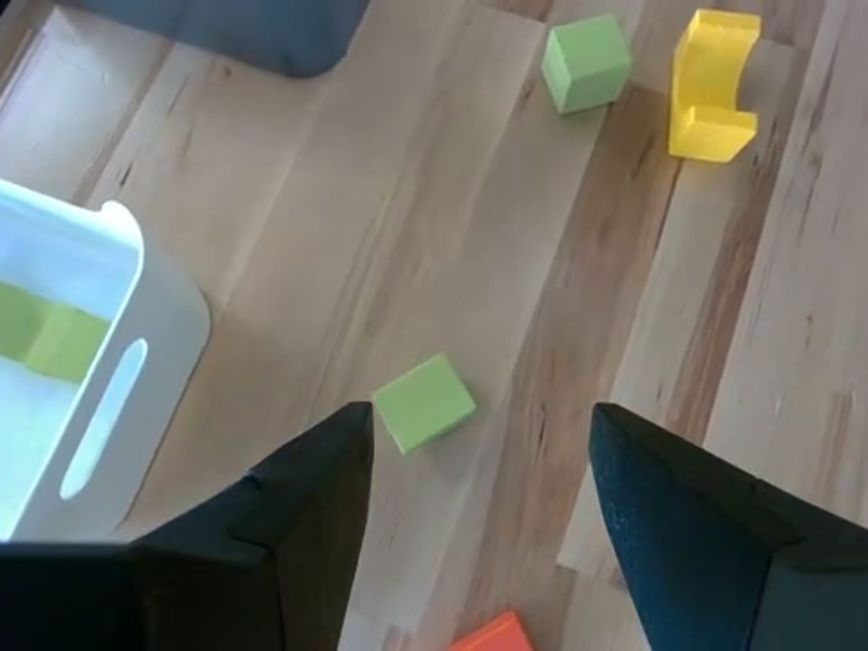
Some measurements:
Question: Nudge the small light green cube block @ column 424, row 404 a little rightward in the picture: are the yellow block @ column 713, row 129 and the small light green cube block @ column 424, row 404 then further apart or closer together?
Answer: Closer together.

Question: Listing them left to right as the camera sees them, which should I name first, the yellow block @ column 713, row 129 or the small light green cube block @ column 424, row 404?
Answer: The small light green cube block.

